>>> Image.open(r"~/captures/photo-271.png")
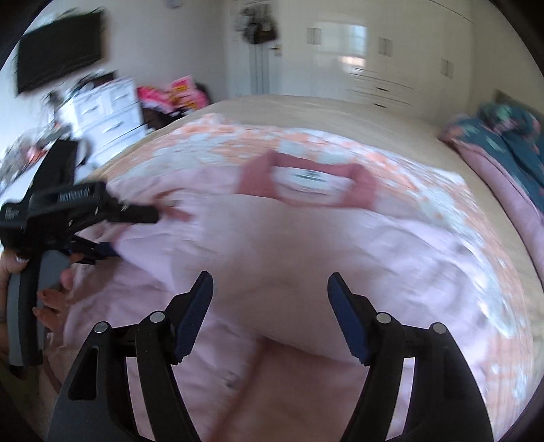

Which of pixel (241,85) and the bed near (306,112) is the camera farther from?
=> Pixel (241,85)
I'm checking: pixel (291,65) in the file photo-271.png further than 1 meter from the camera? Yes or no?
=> Yes
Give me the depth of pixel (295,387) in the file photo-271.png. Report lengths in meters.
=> 0.123 meters
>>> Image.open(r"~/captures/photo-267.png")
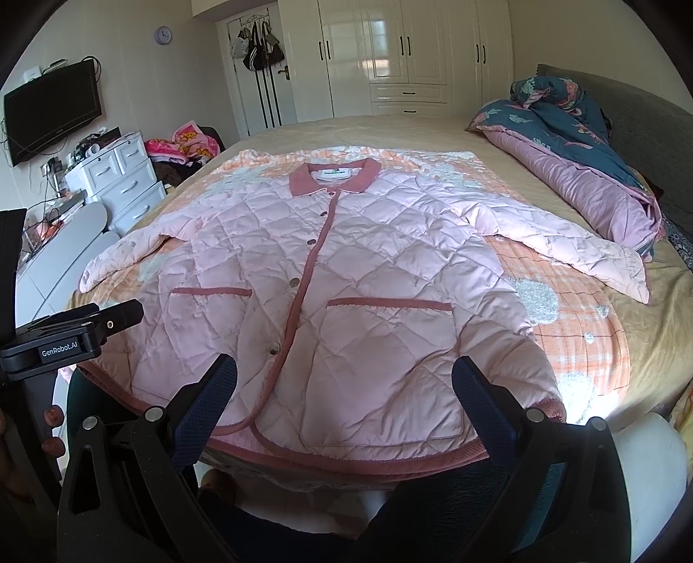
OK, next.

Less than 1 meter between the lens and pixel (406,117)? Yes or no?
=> No
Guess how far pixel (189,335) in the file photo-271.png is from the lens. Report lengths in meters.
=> 0.072 meters
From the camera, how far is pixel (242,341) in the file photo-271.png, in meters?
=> 0.156 meters
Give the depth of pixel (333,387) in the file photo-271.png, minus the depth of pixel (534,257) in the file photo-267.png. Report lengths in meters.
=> -0.245 meters
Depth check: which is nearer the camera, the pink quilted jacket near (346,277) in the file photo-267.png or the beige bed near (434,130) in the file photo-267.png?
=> The pink quilted jacket
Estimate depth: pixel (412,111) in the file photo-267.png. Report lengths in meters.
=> 2.271 meters
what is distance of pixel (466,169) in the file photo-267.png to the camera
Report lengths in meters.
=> 0.675 meters
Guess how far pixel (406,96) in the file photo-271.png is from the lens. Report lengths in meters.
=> 1.666 meters
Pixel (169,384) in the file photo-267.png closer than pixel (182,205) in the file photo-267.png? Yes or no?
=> Yes
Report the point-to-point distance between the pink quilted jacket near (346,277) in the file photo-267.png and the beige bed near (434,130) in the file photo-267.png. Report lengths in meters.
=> 1.207 meters
